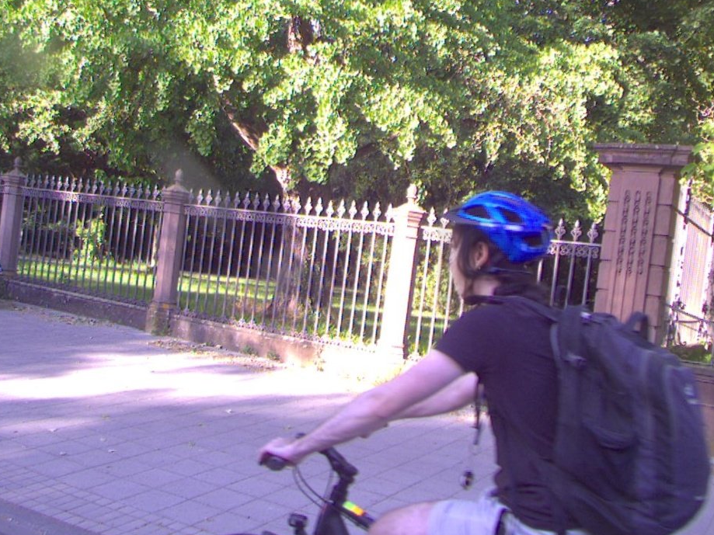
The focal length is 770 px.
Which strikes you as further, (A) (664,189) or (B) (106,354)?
(B) (106,354)

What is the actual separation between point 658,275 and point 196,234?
5.98 meters

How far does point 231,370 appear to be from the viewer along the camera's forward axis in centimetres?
873

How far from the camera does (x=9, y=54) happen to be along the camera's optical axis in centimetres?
1211

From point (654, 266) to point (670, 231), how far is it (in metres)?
0.35

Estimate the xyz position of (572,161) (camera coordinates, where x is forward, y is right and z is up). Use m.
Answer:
(10.56, 2.97, 1.40)

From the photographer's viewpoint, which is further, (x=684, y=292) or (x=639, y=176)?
(x=684, y=292)

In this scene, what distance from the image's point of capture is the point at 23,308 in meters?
11.8

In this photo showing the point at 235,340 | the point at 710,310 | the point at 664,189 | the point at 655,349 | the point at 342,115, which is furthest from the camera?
the point at 710,310

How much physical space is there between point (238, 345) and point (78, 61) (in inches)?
173

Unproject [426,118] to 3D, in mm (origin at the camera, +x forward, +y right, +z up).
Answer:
(9199, 840, 1717)

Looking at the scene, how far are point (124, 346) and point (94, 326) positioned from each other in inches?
59.3

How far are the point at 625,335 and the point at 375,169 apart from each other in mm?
22628

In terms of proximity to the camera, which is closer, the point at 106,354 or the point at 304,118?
the point at 106,354

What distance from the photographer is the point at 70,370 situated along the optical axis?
316 inches

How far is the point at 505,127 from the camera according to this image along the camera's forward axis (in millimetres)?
9773

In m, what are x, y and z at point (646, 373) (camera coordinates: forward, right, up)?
(1.57, 0.60, -0.21)

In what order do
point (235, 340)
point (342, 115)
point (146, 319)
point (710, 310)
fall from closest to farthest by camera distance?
point (342, 115), point (235, 340), point (146, 319), point (710, 310)

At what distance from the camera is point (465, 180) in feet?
81.8

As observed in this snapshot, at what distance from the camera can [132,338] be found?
10141 mm

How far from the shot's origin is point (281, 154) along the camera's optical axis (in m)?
10.0

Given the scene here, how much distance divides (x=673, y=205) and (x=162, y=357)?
19.3 feet

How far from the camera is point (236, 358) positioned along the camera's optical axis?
9421 mm
